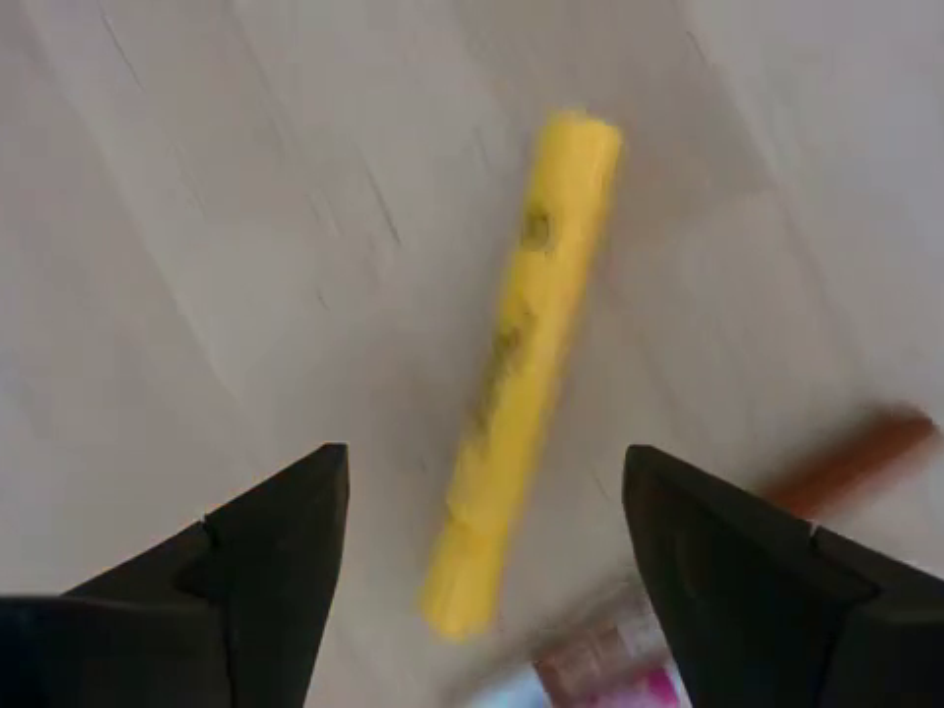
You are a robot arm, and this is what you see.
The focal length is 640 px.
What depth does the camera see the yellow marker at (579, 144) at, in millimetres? Roughly 131 millimetres
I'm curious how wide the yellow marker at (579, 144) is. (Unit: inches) Roughly 0.6 inches
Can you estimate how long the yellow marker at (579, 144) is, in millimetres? Roughly 117 millimetres
